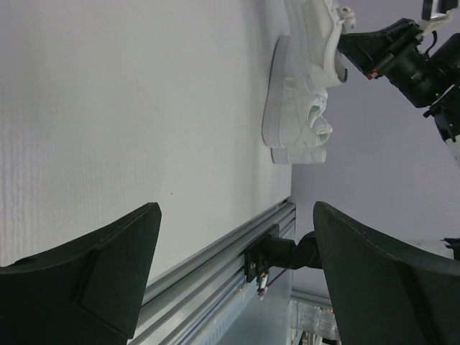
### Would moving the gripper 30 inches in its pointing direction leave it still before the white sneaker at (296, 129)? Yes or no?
No.

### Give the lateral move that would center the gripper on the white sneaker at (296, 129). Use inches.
4.6 inches right.

